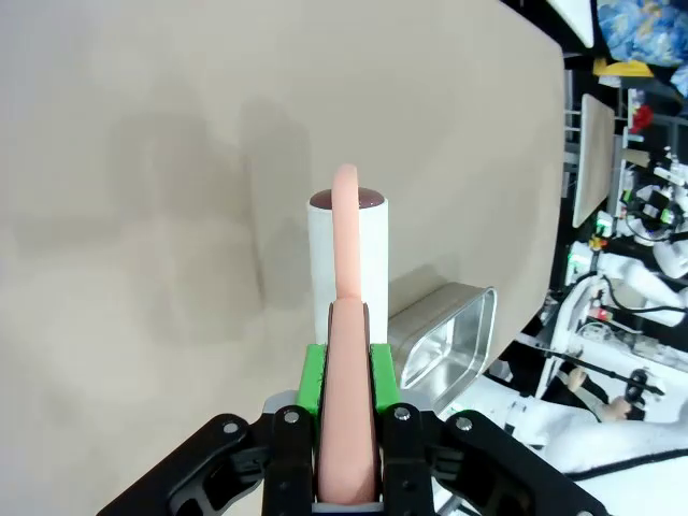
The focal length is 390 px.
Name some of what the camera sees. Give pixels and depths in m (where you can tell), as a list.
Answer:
- pink handle [348,430]: 0.105 m
- table [129,215]: 0.183 m
- tin [447,334]
- roller [348,253]: 0.166 m

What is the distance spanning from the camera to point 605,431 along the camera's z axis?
0.620 metres

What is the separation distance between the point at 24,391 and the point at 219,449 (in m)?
0.152

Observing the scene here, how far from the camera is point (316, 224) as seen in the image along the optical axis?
0.183 m

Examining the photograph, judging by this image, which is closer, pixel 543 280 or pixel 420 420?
pixel 420 420

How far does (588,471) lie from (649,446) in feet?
0.471

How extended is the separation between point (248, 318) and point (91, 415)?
12.2 cm

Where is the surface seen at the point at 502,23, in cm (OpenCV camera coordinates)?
(21.2, -32.1, 42.1)

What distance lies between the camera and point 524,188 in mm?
570

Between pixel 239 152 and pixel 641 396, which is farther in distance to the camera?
pixel 641 396

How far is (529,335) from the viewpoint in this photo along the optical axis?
1.837m

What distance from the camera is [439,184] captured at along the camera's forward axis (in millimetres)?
383

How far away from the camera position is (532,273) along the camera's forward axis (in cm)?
70.8

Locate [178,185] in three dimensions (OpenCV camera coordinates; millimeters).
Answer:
(-90, -43, 200)

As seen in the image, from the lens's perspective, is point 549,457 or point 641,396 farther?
point 641,396

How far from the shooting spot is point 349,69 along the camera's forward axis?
26.5 cm

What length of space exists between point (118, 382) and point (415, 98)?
0.320 metres

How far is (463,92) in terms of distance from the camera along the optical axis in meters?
0.383
